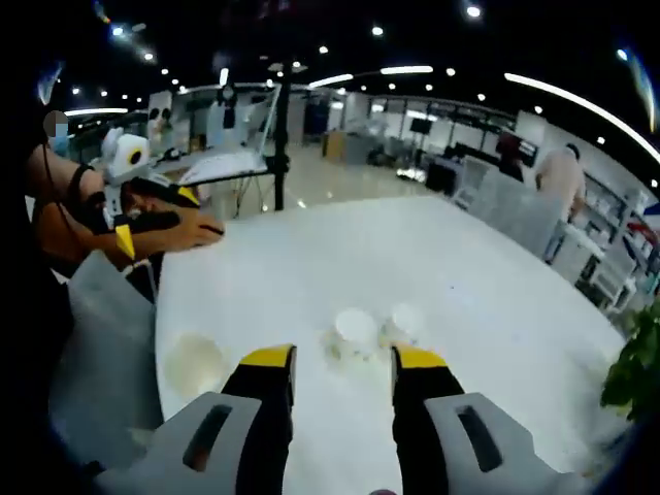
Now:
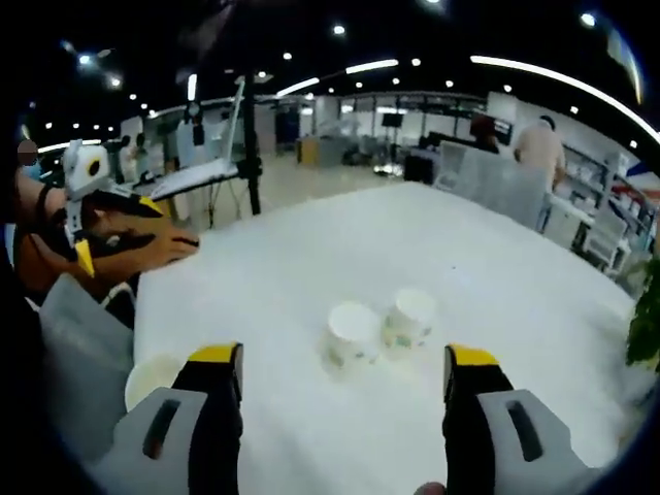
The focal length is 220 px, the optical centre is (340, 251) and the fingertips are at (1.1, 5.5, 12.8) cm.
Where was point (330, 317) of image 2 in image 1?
[336, 319]
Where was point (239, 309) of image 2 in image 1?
[257, 301]
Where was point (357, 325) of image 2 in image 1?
[357, 328]
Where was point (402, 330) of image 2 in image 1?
[394, 338]
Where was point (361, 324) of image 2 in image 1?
[361, 328]
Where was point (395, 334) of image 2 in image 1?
[388, 340]
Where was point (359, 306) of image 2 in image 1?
[361, 313]
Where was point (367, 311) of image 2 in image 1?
[368, 318]
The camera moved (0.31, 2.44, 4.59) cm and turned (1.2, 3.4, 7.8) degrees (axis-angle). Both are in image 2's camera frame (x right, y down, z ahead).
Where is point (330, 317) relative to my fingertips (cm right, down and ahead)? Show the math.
In image 1: (336, 319)
Lens distortion: small
Corrected for the turn = (336, 319) rotated by (-1.2, -3.4, -7.8) degrees = (333, 325)
Disparity in y = 325 - 317 = 8 px, too small to triangulate
Estimated depth ≈ 20.7 cm
Right of the camera ≈ -1.0 cm
Down from the camera ≈ 6.4 cm
Offset = (right, down, depth) - fingertips = (-1.0, 6.4, 20.7) - (1.1, 5.5, 12.8) = (-2.1, 0.9, 7.9) cm
Would the fingertips close on that exact spot? no
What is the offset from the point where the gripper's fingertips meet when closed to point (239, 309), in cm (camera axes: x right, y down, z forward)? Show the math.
In image 1: (257, 301)
Lens distortion: too large to triangulate
Estimated depth ≈ 31.0 cm
Right of the camera ≈ -15.9 cm
Down from the camera ≈ 9.2 cm
Offset = (right, down, depth) - fingertips = (-15.9, 9.2, 31.0) - (1.1, 5.5, 12.8) = (-17.0, 3.7, 18.2) cm
Would the fingertips close on that exact spot? no
